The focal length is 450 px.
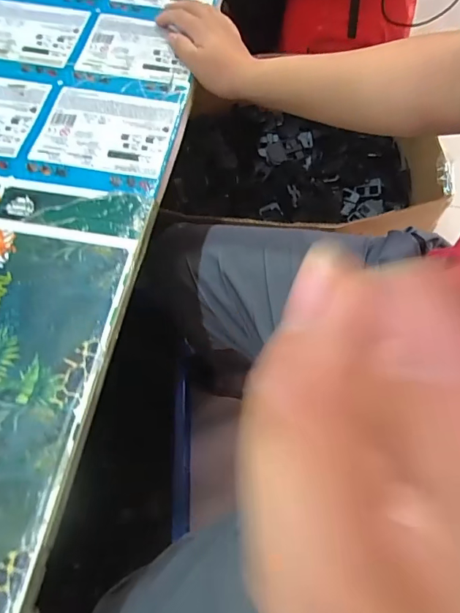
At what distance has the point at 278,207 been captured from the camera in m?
0.806

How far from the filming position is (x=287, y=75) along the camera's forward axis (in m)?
0.475

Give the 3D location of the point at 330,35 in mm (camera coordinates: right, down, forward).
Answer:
(252, -683, 1048)

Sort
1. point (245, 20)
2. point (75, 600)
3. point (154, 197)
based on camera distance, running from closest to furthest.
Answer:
point (154, 197) < point (75, 600) < point (245, 20)

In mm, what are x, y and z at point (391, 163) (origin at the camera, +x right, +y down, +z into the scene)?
(324, -290, 855)

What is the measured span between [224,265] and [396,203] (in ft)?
1.444

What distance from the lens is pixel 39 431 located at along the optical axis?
1.160ft

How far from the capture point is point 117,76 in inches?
20.08

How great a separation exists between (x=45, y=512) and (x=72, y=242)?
0.219 m

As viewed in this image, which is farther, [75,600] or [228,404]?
[228,404]

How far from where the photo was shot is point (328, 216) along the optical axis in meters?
0.807

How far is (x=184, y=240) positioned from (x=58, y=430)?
0.353 m

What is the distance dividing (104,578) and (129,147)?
657mm

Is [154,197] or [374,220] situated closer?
[154,197]

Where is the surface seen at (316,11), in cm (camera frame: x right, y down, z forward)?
(20.6, -70.5, 99.0)

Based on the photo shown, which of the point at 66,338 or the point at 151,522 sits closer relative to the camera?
the point at 66,338

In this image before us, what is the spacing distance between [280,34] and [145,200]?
84.8cm

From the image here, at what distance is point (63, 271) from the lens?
404 mm

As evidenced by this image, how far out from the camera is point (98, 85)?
19.90 inches

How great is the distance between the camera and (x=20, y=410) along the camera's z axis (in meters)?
0.361

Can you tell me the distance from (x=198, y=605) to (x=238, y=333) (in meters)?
0.276

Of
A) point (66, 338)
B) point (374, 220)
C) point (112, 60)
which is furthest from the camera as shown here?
point (374, 220)

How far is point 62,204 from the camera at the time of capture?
0.436 m
